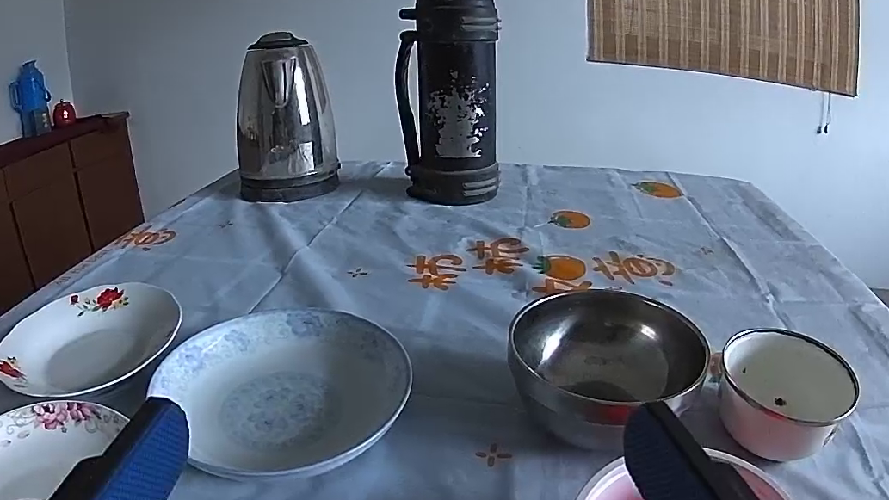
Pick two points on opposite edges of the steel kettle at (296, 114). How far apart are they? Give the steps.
Actual size ≈ 14.7 cm
Edge pixels: (236, 120), (332, 112)
Size in pixels = √((332 - 236)² + (120 - 112)²) = 96 px
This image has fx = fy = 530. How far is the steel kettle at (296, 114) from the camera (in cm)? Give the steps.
Depth = focal length · actual size / size in pixels = 530 · 14.7 / 96 = 81.2 cm
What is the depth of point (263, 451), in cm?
30.1
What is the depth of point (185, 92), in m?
2.233
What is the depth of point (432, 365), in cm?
38.9
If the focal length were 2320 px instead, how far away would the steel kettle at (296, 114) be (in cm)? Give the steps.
Depth = focal length · actual size / size in pixels = 2320 · 14.7 / 96 = 355.2 cm
